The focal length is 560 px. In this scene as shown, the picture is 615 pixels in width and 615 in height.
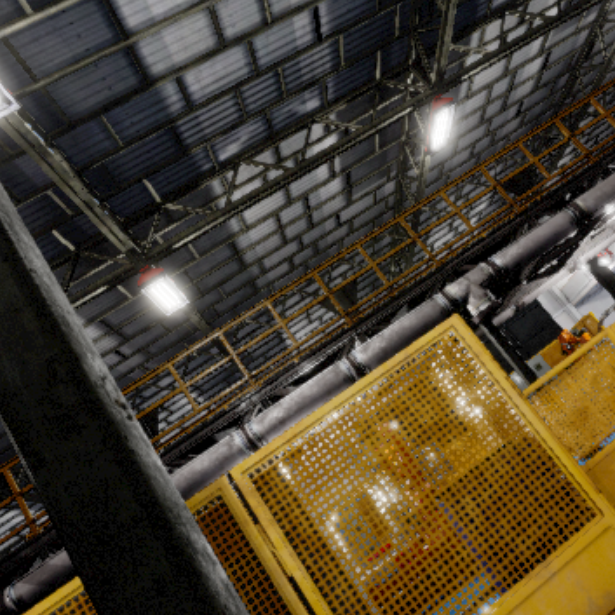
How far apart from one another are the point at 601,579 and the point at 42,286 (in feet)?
12.5

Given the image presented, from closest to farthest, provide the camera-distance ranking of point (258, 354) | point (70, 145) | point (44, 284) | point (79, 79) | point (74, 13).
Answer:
point (44, 284) → point (74, 13) → point (79, 79) → point (70, 145) → point (258, 354)

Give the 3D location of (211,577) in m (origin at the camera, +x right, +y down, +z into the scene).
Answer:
(-0.42, 1.25, 2.64)

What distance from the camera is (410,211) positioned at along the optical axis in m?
10.6

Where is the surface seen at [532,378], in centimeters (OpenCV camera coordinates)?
(393, 125, 920)

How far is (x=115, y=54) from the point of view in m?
9.16

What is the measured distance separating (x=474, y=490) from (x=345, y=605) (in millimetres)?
1222

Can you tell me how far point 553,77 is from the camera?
59.5 ft

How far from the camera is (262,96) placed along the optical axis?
37.9ft

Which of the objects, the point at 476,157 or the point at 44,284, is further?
the point at 476,157

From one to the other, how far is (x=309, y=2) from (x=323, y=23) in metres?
0.69

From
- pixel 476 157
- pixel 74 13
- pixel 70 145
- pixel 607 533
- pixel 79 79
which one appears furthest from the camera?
pixel 476 157

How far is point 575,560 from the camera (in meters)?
3.46

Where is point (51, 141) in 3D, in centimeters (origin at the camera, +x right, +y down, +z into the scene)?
(-400, -264, 964)

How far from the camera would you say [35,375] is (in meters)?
2.93

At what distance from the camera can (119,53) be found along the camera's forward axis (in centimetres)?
916

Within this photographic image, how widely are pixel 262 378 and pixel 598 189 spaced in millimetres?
8639

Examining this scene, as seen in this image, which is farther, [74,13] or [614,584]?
[74,13]

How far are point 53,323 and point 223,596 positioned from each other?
5.22 feet

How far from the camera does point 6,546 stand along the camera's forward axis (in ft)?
82.8

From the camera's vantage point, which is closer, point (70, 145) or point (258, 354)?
point (70, 145)

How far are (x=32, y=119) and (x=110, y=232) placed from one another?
2.19 metres

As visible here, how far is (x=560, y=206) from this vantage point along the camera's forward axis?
11.8m
